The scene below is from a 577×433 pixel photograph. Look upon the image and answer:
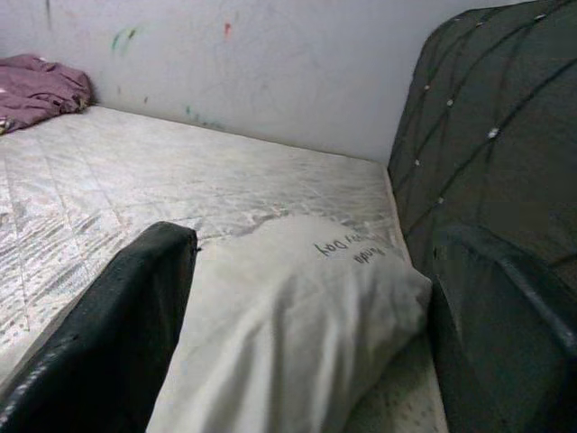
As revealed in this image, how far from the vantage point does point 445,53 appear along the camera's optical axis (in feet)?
2.894

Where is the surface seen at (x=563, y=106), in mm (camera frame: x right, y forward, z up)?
(295, 398, 114)

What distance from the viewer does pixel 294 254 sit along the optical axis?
1.667 feet

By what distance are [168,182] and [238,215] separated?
0.238 meters

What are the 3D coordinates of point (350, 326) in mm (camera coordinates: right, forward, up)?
(72, 438, -134)

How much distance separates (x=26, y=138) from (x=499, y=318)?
1.347 metres

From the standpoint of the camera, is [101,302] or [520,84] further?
[520,84]

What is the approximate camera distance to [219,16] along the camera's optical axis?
4.189ft

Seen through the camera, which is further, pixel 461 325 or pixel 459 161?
pixel 459 161

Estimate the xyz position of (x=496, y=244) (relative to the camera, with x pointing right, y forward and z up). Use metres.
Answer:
(0.046, 0.083, -0.007)

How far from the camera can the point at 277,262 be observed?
1.594ft

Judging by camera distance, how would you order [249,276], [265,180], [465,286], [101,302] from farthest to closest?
1. [265,180]
2. [249,276]
3. [465,286]
4. [101,302]

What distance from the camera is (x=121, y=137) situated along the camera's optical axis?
48.12 inches

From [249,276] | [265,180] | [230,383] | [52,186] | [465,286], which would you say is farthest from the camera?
[265,180]

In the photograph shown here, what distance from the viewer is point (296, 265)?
48.5 cm

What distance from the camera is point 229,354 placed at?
35.5 centimetres

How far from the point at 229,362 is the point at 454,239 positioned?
1.000 ft

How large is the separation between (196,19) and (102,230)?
2.942 feet

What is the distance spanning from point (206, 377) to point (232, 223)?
53.9 cm

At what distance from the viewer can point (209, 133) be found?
1373 mm

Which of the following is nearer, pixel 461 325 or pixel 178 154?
pixel 461 325

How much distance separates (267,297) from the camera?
42.4cm

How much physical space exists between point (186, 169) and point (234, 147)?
25.9cm
